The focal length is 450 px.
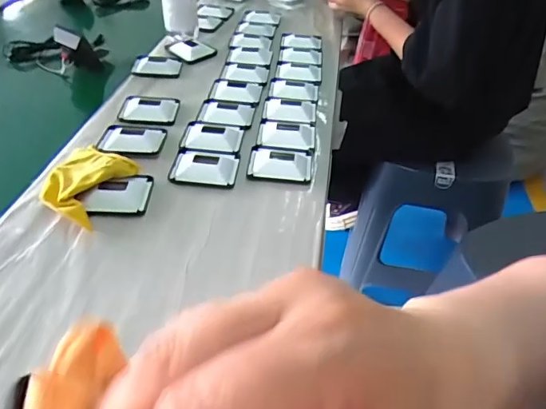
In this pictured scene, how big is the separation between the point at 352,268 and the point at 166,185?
0.834 meters

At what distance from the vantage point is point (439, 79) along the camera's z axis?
1.319m

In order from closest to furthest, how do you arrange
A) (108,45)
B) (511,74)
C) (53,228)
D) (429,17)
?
(53,228) < (429,17) < (108,45) < (511,74)

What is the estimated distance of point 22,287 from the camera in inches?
16.06

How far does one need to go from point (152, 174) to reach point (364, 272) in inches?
33.42

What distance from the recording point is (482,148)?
1.768 metres

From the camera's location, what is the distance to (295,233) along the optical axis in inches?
20.01

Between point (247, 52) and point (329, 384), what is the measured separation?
751 mm

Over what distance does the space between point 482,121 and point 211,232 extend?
1.461 metres

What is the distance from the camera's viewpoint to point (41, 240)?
0.452 meters

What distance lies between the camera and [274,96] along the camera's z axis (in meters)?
0.717

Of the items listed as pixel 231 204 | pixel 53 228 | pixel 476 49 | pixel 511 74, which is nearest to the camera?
pixel 53 228

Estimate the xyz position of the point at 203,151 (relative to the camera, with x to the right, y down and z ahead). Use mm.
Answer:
(-89, -67, 576)

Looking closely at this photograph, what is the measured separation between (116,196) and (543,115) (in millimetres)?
1821

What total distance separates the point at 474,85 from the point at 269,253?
4.114ft

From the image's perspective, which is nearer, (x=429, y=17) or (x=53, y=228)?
(x=53, y=228)

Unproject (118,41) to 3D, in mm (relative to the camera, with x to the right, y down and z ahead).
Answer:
(-375, -396, 1104)

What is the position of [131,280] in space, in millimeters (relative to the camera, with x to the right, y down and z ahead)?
(-134, 72, 429)

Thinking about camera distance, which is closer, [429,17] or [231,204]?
[231,204]

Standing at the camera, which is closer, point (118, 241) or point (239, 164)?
point (118, 241)

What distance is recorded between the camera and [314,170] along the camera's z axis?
1.883 ft

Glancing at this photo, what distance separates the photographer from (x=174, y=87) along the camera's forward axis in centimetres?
71.8

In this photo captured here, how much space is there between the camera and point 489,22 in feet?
4.023
